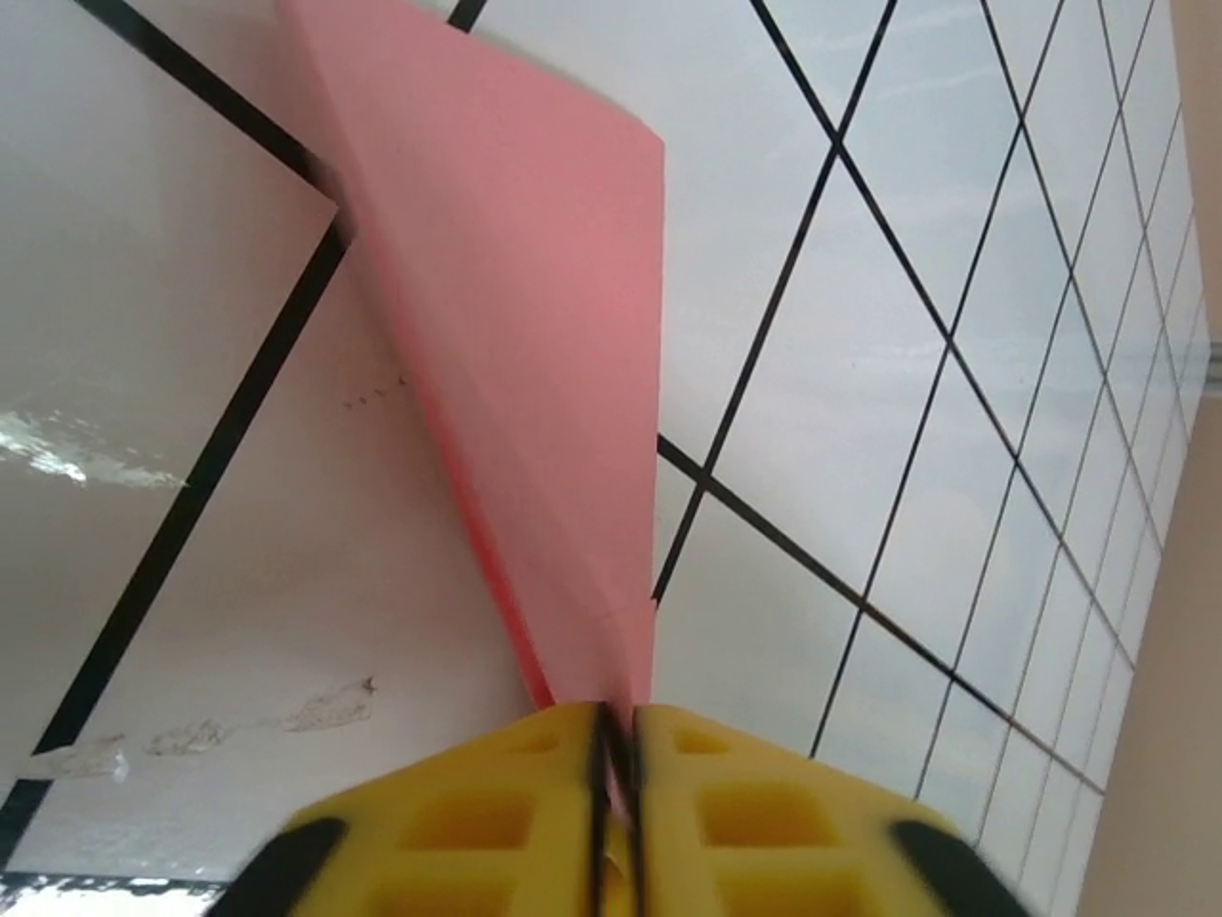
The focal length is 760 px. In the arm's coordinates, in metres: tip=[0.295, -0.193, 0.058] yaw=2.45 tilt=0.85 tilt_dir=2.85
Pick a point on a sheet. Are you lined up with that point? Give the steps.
Sheet: pixel (535, 344)
Going straight down, the gripper lands at: (405, 631)
Gap right in the image ≈ 0.029 m
Gap up in the image ≈ 0.048 m
Image right, in the arm's axes = (cos(yaw), sin(yaw)) = (cos(2.45), sin(2.45)) = (-0.770, 0.638)
Image up, in the arm's axes = (-sin(yaw), cos(yaw)) = (-0.638, -0.770)
Move = gap right · image right + gap up · image up = 0.029 · (-0.770, 0.638) + 0.048 · (-0.638, -0.770) = (-0.053, -0.018) m
Goal = tip + move = (0.295, -0.193) + (-0.053, -0.018) = (0.242, -0.211) m
Distance to move = √((-0.053)² + (-0.018)²) = 0.056 m
Lined up (within 0.02 m)? 0.056 ≥ 0.02, so no
